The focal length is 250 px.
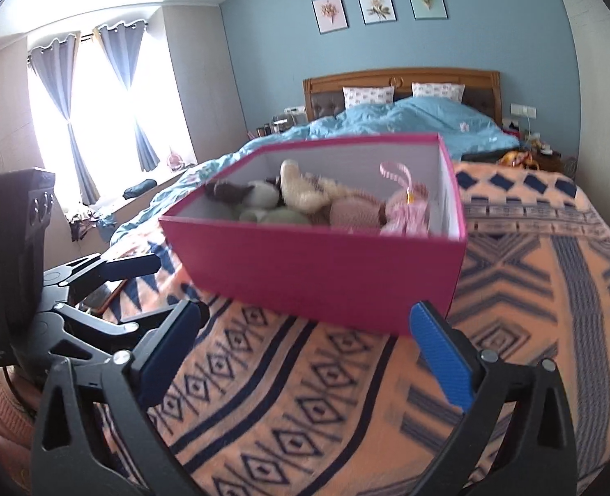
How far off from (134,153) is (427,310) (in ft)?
8.820

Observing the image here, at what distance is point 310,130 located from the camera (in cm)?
166.0

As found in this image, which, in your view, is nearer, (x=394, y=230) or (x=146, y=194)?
(x=394, y=230)

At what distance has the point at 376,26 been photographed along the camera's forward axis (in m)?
1.424

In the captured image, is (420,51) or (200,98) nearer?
(420,51)

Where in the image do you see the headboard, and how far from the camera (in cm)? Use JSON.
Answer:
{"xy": [400, 81], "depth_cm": 158.7}

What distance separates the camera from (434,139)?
283 millimetres

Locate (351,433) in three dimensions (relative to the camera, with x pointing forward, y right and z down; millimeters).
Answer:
(140, 32, 131)

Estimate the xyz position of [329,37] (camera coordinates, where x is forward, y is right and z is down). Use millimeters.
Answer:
(1675, 226, -1871)

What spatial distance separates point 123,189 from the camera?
76.32 inches

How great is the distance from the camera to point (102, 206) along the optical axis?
1.738 metres

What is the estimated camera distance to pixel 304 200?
274mm

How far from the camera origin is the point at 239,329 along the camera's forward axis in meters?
0.238

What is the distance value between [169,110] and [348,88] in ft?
5.769

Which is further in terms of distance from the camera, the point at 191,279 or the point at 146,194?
the point at 146,194

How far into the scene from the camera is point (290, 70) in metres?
2.050

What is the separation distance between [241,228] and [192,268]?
12.7 centimetres

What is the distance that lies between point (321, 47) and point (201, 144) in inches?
59.74
